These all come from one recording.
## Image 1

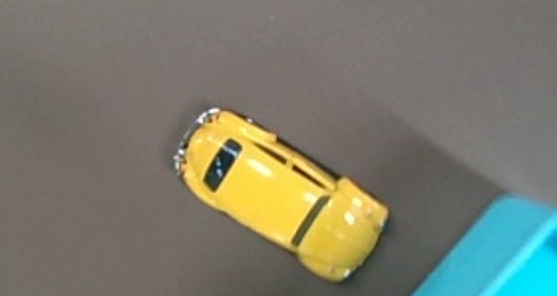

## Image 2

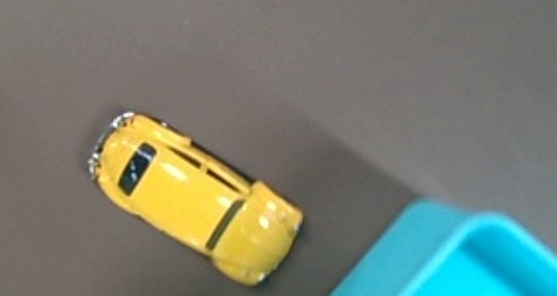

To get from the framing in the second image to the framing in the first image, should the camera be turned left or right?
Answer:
Left.
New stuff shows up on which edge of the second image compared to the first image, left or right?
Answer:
Right.
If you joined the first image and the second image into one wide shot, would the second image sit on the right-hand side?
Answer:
Yes.
